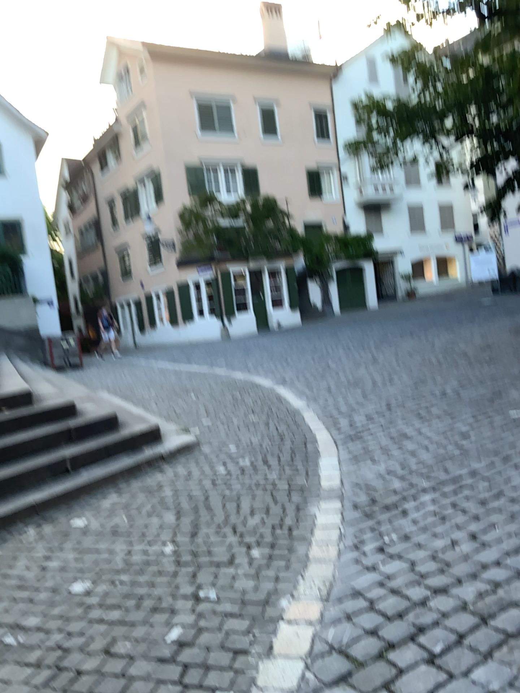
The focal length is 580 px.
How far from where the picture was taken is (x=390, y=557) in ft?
8.94

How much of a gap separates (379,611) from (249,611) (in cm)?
53

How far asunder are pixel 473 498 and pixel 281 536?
113 cm

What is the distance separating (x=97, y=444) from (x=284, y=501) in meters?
1.94

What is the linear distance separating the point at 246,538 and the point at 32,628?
44.1 inches

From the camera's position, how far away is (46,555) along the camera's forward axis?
3154 mm

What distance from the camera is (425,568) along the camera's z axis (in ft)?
8.45

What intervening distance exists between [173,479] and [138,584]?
1.54 metres

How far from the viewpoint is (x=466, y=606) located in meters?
2.24

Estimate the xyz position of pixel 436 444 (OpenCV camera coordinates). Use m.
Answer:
(1.37, 0.81, 4.47)

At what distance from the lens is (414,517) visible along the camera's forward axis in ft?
10.3

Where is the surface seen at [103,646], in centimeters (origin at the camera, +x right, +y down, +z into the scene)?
(-60, 119, 224)

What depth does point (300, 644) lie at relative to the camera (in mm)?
2137

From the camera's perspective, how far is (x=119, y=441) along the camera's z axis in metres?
4.95

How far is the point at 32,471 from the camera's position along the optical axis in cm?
421

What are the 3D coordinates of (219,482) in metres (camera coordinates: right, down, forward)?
(-0.28, 1.01, 4.09)

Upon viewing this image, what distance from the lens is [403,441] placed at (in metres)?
4.64
